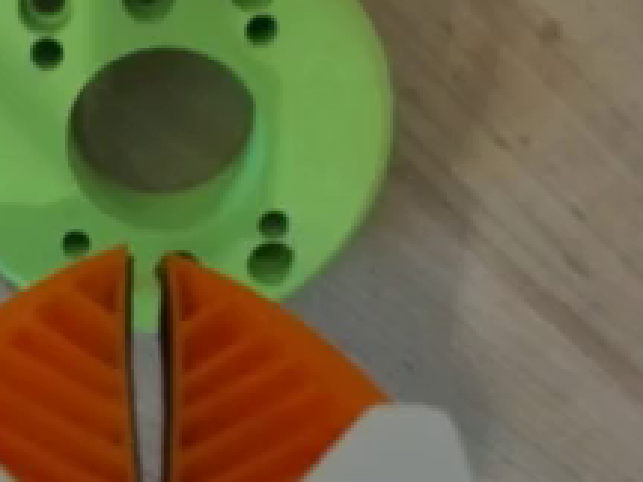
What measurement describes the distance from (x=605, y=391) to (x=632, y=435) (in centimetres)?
1.7

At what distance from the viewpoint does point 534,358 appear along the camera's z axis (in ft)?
0.904

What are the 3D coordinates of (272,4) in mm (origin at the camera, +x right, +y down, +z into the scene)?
(-10, -44, 204)

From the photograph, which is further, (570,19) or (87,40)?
(570,19)

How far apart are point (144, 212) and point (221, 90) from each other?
0.030 meters

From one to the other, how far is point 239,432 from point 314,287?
0.318ft

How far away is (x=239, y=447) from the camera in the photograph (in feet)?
0.524

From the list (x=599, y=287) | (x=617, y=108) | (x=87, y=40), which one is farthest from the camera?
(x=599, y=287)

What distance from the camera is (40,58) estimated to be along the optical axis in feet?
0.666

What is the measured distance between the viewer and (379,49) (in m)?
0.214

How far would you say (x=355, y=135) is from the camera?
0.222m

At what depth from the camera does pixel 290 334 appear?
0.179m

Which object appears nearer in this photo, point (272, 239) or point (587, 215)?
point (272, 239)

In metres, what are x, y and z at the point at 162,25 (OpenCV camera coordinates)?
(-0.030, -0.040, 0.201)

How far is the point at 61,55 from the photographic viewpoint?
20.4 cm

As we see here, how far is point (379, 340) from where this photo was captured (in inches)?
10.48

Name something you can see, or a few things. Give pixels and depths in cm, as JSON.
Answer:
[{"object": "lime-green vegetable", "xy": [171, 120], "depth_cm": 23.0}]

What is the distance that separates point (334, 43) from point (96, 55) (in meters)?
0.045
